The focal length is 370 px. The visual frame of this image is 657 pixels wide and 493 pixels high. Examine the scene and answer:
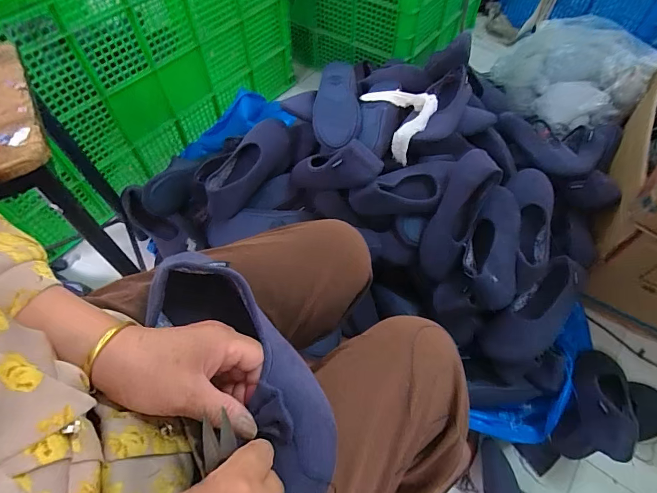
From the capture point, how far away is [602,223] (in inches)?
31.11

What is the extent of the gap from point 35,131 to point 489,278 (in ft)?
2.295

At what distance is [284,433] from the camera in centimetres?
27.2

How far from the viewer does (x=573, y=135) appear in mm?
999

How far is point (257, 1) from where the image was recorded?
105.3 cm

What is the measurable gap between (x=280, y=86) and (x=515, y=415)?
123.6cm

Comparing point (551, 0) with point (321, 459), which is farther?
point (551, 0)

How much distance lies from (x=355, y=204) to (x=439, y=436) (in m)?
0.440

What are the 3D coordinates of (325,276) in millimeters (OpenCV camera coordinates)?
(-3, 34, 410)

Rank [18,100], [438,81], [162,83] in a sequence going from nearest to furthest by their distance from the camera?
[18,100]
[438,81]
[162,83]

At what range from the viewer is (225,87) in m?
1.155

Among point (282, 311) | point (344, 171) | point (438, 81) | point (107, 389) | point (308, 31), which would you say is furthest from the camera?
point (308, 31)

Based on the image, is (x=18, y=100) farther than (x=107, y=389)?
Yes

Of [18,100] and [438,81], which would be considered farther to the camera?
[438,81]

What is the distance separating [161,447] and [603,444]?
718 mm

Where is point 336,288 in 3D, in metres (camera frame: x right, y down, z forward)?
(0.009, 0.047, 0.418)

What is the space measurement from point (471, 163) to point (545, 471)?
610mm

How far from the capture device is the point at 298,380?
29.6 centimetres

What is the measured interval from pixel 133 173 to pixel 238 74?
1.465 feet

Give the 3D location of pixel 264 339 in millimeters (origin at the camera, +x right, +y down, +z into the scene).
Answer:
(-53, 76, 303)

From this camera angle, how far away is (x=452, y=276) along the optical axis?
0.725 m

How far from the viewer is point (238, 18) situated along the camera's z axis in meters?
1.040

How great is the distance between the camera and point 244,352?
28.0 centimetres
